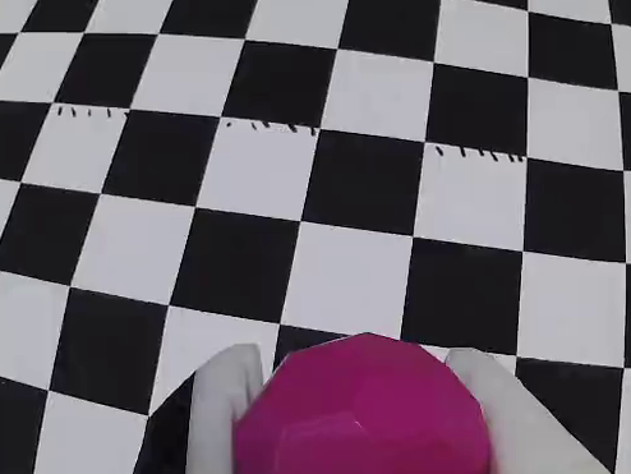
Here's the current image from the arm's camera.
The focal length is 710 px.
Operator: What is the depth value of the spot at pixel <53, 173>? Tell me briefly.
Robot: Looks like 13.2 centimetres.
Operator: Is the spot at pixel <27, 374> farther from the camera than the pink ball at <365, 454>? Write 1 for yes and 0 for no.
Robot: 1
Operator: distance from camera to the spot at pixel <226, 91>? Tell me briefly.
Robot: About 13.8 centimetres.
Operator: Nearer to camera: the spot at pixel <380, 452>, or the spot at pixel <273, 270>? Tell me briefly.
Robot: The nearer one is the spot at pixel <380, 452>.
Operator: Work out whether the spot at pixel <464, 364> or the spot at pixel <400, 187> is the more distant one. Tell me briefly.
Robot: Looks like the spot at pixel <400, 187>.
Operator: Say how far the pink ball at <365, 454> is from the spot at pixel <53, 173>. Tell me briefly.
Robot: Approximately 8.9 centimetres.
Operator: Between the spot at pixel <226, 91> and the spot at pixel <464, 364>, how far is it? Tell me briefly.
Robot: I get 7.3 centimetres.
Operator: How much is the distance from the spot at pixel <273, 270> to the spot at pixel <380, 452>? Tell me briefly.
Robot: roughly 5.0 centimetres
